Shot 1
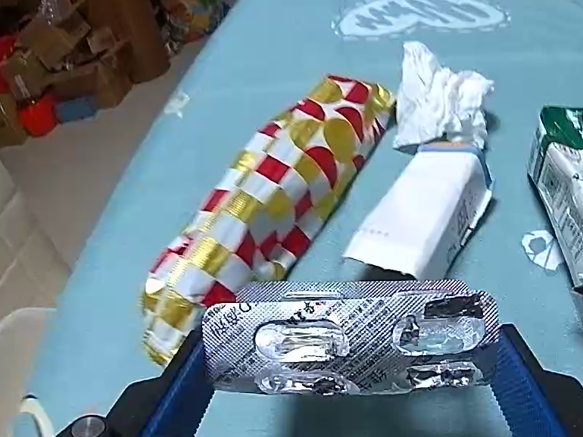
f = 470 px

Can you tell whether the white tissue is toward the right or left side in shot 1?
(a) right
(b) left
a
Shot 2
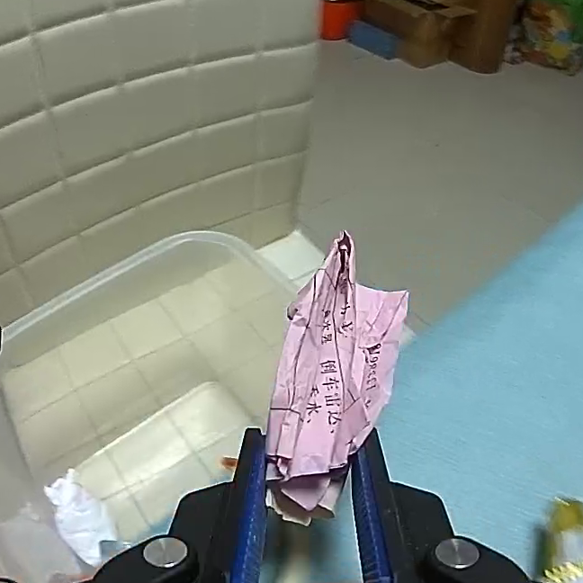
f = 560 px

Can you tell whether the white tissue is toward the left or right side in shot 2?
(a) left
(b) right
a
